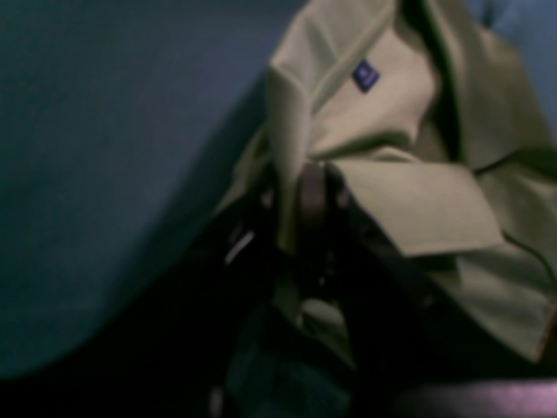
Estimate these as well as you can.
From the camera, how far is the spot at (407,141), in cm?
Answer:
16.3 cm
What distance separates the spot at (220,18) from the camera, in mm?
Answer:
138 mm
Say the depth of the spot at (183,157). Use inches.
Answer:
5.2 in
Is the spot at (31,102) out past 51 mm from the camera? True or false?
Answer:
True
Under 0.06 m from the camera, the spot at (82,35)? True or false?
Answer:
False
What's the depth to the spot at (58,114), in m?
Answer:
0.114 m
